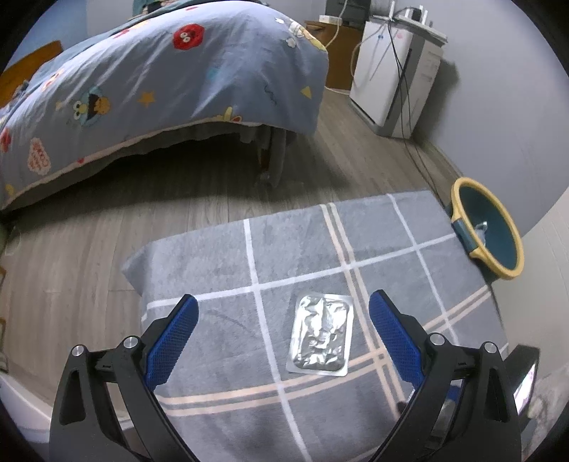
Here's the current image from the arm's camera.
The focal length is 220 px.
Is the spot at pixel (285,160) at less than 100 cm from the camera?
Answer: yes
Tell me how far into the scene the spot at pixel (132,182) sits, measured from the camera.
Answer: about 64.0 cm
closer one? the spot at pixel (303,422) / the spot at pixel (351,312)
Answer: the spot at pixel (303,422)
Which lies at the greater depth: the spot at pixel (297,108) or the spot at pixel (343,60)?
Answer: the spot at pixel (343,60)
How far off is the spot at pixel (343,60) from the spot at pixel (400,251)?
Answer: about 142.9 cm
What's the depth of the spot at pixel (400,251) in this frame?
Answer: about 29.5 cm
